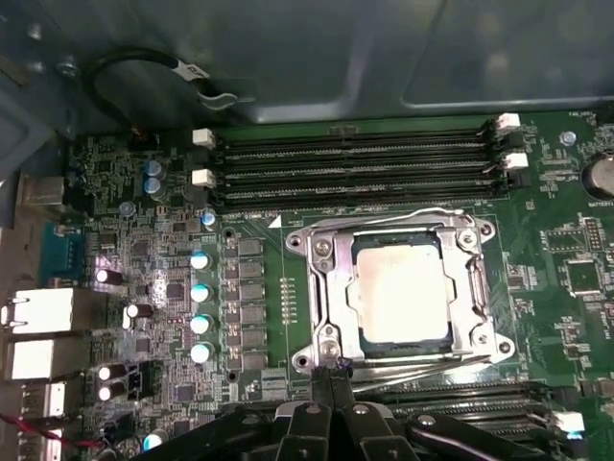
[request] depth from camera for the motherboard socket at (326, 289)
[reply] 17.7 cm
[request] What's the 3D distance the cpu at (400, 291) to the motherboard socket at (326, 289)?
[reply] 3.4 cm
[request] Is the camera more than 9 cm away from pixel (421, 418)? True or false?
[reply] true
